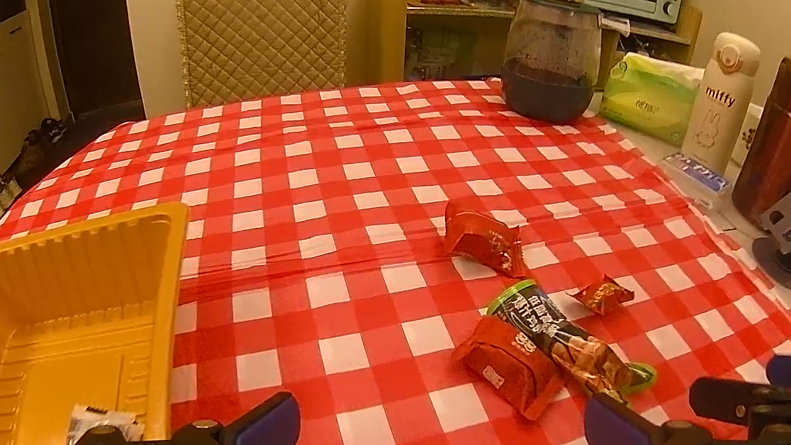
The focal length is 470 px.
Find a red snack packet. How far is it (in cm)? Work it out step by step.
Pixel: (498, 352)
Endpoints: (472, 334), (552, 397)
Span in the image = sqrt((552 - 472)**2 + (397 - 334)**2) = 102 px
Physical span ~ 6.2 cm
Depth = focal length * physical span / span in the image = 470 * 6.2 / 102 = 28.6 cm
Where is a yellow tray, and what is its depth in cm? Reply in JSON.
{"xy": [65, 315], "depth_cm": 27.1}
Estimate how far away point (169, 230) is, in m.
0.260
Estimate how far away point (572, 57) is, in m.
0.510
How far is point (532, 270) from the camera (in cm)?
35.5
